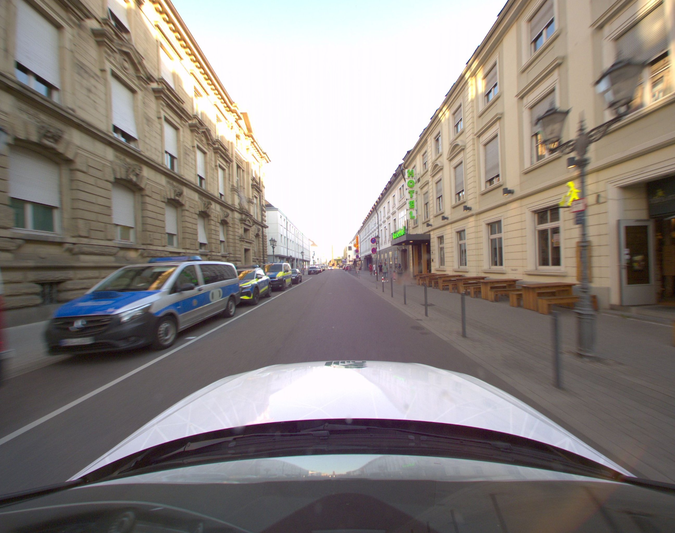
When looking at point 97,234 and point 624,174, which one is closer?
point 624,174

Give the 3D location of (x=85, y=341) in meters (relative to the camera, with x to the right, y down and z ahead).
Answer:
(-4.41, 1.30, 4.33)

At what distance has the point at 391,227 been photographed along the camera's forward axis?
33303mm

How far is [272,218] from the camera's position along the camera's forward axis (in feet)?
143

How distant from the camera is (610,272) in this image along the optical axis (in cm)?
691

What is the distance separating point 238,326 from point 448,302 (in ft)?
24.7

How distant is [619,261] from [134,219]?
19.3 metres

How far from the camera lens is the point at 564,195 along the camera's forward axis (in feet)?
24.8

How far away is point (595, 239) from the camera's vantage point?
7.29 meters

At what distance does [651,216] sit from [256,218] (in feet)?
110

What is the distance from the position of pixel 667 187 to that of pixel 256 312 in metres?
11.9

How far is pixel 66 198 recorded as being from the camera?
9.75 m

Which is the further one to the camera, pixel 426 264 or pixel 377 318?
pixel 426 264

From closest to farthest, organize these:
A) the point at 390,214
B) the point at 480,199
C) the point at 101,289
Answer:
the point at 101,289
the point at 480,199
the point at 390,214

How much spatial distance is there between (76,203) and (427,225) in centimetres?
1920

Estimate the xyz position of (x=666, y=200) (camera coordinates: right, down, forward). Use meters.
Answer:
(8.03, -1.58, 6.25)

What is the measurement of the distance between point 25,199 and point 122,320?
835 cm

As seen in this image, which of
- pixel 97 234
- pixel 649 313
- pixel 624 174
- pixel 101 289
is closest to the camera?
pixel 101 289

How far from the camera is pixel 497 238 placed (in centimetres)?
1194

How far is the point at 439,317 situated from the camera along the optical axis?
743 centimetres

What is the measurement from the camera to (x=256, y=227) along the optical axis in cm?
3247

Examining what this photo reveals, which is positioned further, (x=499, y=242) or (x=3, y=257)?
(x=499, y=242)

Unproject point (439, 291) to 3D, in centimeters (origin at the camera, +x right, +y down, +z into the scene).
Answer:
(501, 135, 1294)
